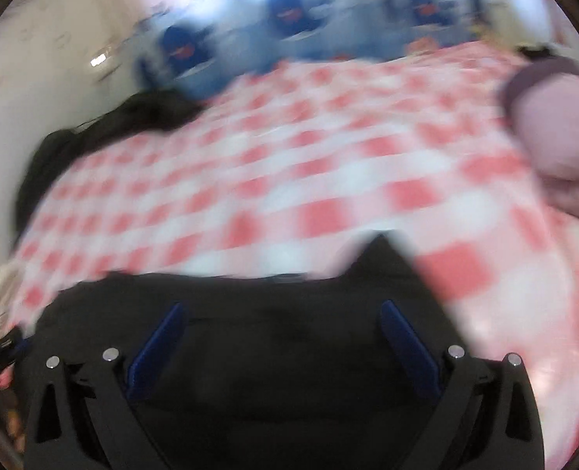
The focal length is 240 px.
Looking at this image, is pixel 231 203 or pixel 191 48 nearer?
pixel 231 203

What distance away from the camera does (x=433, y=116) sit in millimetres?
328

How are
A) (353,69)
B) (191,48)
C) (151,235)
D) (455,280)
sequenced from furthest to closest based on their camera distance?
(191,48) → (353,69) → (151,235) → (455,280)

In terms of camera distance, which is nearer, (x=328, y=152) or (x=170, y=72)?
(x=328, y=152)

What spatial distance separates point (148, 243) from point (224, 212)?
0.16 m

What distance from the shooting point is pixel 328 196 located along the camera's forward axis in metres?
0.30

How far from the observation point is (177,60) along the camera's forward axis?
0.66 metres

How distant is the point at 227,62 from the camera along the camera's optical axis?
710 mm

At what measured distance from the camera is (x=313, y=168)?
1.149 ft

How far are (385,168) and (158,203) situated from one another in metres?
0.44

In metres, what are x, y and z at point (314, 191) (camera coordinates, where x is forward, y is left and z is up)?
(0.314, -0.033, 0.057)

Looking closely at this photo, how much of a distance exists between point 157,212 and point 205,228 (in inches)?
6.95

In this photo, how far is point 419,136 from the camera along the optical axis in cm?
30.8

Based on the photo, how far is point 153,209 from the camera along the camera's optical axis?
1.462ft

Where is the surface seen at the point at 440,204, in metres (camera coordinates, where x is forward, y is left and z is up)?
(0.219, -0.162, 0.033)

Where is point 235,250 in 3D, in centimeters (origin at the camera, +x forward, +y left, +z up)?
(28.6, 6.6, -1.9)

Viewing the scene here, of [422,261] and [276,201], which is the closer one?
[422,261]

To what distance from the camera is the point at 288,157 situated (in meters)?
0.40

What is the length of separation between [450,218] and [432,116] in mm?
245

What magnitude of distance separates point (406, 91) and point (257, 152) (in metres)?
0.36

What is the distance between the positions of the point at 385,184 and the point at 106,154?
78.6 cm

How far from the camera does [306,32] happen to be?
65.2cm

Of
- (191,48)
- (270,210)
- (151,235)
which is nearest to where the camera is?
(270,210)
